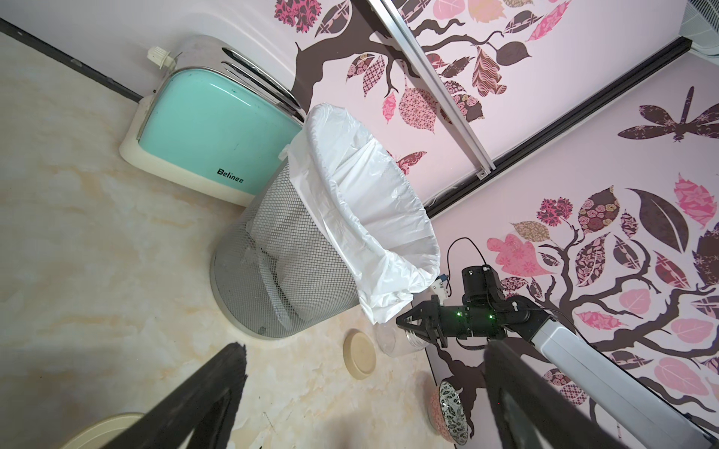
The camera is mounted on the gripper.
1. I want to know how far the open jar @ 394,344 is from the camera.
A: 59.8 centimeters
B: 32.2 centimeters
A: 59.8 centimeters
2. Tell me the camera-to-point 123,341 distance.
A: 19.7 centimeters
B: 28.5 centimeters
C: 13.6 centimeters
B: 28.5 centimeters
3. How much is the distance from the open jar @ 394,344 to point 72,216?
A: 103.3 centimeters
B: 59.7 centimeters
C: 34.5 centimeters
B: 59.7 centimeters
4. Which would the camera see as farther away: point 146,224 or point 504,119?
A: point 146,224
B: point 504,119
B: point 504,119
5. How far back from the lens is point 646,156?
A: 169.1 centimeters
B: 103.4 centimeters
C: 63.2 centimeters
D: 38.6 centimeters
C: 63.2 centimeters
